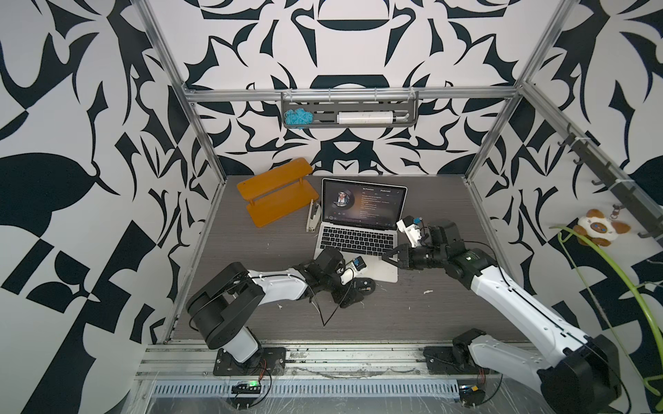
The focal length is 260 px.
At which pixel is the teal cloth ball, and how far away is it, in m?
(300, 118), 0.921 m
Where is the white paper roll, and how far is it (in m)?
(379, 119), 0.915 m
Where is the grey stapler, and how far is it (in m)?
(315, 209), 1.076 m
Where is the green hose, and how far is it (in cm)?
(569, 230), 68.6 cm
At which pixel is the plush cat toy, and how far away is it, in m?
(597, 227), 0.612 m
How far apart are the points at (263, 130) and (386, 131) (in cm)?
50.7
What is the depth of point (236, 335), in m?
0.48
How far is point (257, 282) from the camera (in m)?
0.50
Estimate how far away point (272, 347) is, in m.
0.77
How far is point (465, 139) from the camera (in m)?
1.12
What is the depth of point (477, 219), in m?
1.08
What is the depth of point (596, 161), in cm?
64.1
